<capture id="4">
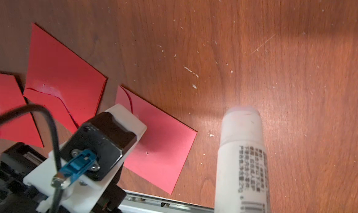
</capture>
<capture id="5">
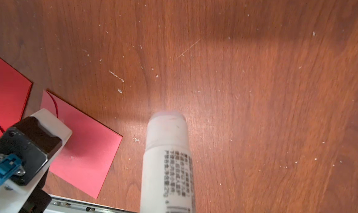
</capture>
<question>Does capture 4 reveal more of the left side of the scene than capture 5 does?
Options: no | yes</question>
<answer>yes</answer>
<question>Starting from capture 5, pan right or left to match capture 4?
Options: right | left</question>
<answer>left</answer>
